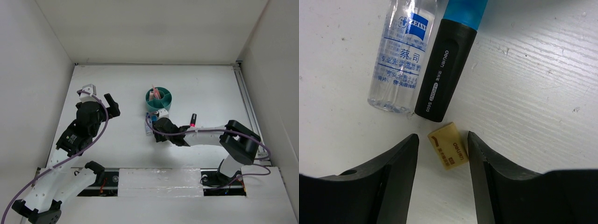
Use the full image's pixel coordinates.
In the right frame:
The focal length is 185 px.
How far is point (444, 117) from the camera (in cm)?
15.2
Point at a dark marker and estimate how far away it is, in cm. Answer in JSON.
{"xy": [445, 70], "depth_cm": 13.3}
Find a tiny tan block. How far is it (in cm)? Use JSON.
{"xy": [447, 151], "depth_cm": 14.3}
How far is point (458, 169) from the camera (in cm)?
15.6
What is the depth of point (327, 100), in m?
0.166
